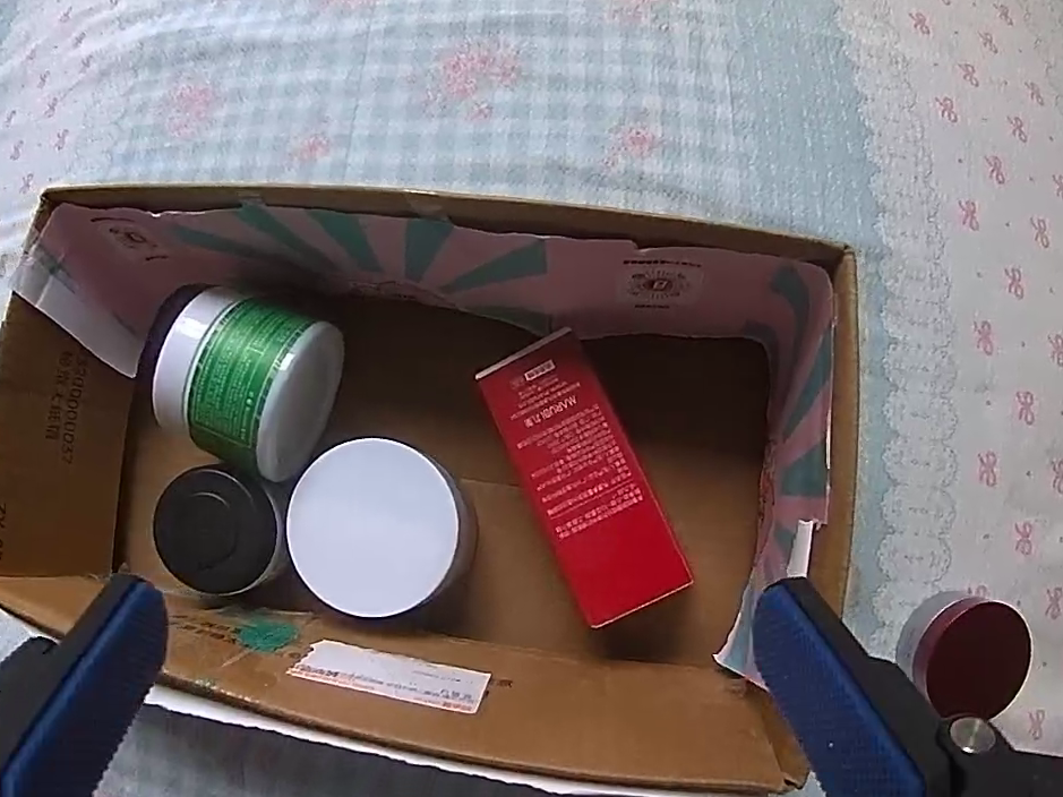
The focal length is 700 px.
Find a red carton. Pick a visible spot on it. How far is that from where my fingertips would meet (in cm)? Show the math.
Where the fingertips would meet: pixel (462, 580), depth: about 12.9 cm
Red carton: pixel (582, 479), depth: about 24.6 cm
Forward = object depth - fingertip depth = 24.6 - 12.9 = 11.7 cm
Right of the fingertips: about 4.4 cm
Down from the fingertips: about -0.4 cm
Total distance = sqrt(forward^2 + right^2 + down^2) = sqrt(11.7^2 + 4.4^2 + (-0.4)^2) = 12.5 cm
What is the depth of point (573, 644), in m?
0.270
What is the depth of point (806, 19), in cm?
30.1
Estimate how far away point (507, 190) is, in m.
0.314
